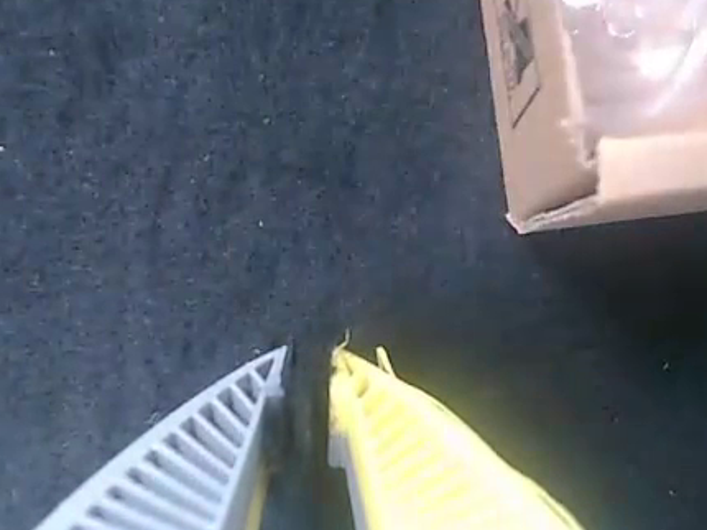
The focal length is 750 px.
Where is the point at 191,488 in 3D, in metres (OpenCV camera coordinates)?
(-0.020, 0.028, 0.096)

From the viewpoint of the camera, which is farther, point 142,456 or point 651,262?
point 651,262

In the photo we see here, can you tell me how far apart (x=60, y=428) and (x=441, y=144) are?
0.09 meters

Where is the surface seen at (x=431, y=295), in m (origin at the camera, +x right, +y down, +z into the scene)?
(0.014, 0.006, 0.138)

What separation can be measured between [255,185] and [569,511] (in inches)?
3.24

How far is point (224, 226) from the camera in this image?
14.0 cm

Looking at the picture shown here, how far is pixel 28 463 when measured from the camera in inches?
5.43

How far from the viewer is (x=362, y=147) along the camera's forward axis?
140 millimetres

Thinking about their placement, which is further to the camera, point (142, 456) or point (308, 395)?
point (308, 395)

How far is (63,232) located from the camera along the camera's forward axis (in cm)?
14.1

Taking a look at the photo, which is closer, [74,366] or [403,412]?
[403,412]

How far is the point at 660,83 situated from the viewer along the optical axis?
0.14 metres

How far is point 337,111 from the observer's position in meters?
0.14

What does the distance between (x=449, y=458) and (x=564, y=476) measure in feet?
0.15

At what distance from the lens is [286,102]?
5.56 inches

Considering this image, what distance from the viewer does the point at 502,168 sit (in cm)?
13.8

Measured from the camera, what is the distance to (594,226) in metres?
0.14

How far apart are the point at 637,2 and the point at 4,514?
0.15 m

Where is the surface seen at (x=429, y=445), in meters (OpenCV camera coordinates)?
(0.010, 0.024, 0.102)

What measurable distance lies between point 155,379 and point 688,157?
9.8 centimetres

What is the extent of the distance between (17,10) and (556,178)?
10.8 cm
